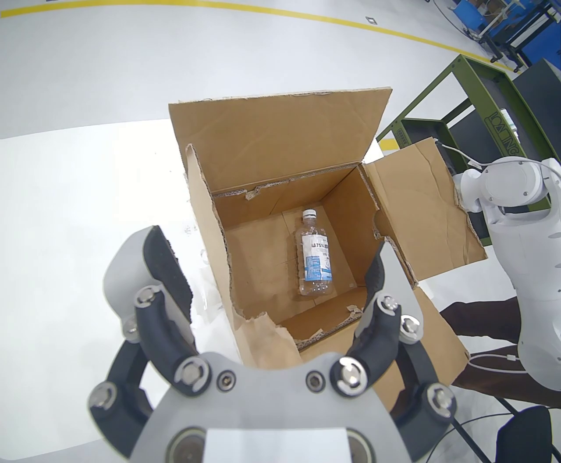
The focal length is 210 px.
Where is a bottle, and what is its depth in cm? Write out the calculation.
Pixel: (314, 265)
Edges: (297, 254), (329, 252)
Apparent size = √((329 - 297)² + (254 - 252)²) = 32 px
Actual size ≈ 6.1 cm
Depth = focal length · actual size / apparent size = 210 · 6.1 / 32 = 40.0 cm
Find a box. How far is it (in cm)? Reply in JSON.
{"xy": [261, 159], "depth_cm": 28.4}
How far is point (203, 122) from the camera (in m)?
0.21
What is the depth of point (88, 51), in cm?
112.0
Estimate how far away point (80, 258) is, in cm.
36.1
